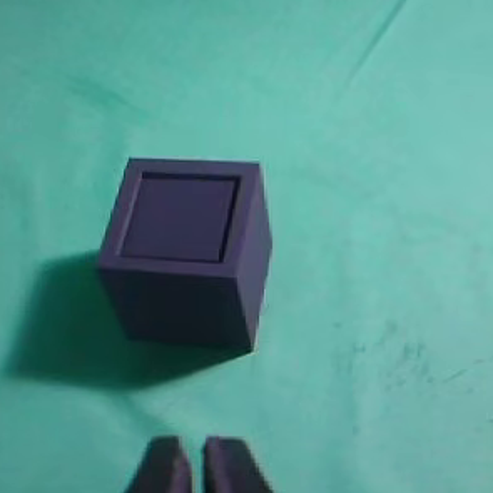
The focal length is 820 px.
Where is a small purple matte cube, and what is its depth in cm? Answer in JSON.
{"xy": [182, 263], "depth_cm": 43.0}
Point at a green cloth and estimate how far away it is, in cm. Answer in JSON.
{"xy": [472, 81], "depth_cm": 57.7}
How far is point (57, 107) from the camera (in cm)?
63.5
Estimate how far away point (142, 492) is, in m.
0.10
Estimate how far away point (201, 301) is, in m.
0.44
